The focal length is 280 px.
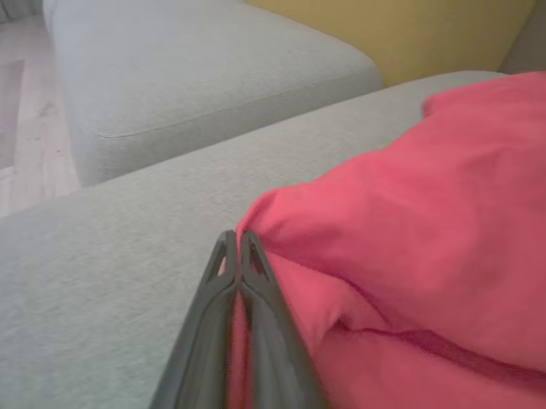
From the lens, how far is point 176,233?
0.597ft

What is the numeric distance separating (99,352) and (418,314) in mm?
145

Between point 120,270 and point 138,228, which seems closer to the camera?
point 120,270

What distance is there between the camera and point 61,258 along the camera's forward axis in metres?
0.164

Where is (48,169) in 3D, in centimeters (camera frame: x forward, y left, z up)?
(80.0, 71.5, 11.4)

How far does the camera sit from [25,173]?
30.67 inches

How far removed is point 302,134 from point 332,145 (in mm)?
34

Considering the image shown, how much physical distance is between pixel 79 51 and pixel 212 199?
57.7 cm

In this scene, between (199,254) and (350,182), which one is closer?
(350,182)

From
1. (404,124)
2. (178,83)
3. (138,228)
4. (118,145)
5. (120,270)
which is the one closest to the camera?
(120,270)

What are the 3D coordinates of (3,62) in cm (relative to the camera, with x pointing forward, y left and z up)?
(145.5, 161.2, 86.9)

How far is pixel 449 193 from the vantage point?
12.6cm

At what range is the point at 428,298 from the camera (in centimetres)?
10.8

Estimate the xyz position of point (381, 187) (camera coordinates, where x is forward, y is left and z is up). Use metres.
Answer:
(0.129, -0.047, 0.007)

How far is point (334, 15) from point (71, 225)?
2.293 ft

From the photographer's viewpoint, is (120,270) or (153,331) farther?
(120,270)

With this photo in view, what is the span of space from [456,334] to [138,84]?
46.9 centimetres

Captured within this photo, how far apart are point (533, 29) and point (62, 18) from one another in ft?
3.929

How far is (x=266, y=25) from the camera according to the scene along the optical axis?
0.614 m

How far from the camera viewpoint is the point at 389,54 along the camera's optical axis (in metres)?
0.582

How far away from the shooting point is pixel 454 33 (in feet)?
1.747

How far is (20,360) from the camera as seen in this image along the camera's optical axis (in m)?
0.117

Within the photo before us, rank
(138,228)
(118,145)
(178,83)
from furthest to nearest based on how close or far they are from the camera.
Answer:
(178,83)
(118,145)
(138,228)
